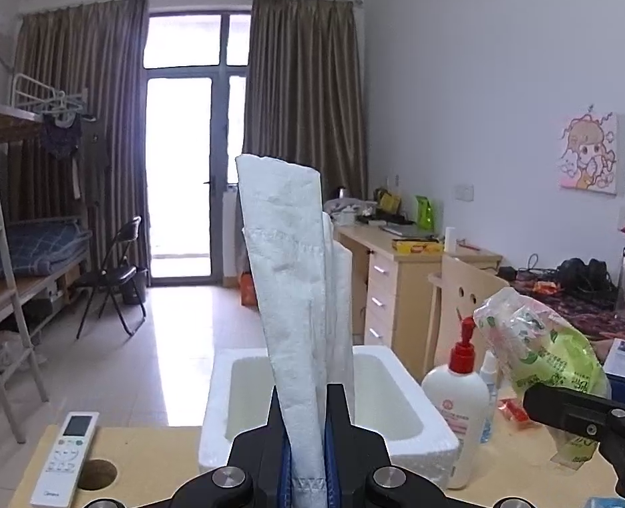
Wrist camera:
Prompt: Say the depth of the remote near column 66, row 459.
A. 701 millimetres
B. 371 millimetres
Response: B. 371 millimetres

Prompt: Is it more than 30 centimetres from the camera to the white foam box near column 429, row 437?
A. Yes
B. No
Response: B. No

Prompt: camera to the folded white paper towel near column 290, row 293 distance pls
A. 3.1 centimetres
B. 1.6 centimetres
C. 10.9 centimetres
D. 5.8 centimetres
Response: C. 10.9 centimetres

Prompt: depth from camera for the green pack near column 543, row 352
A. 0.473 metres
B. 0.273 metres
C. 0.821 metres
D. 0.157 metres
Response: D. 0.157 metres

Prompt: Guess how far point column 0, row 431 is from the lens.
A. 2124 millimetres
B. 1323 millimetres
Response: B. 1323 millimetres

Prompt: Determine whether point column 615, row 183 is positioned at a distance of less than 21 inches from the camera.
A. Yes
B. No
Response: B. No

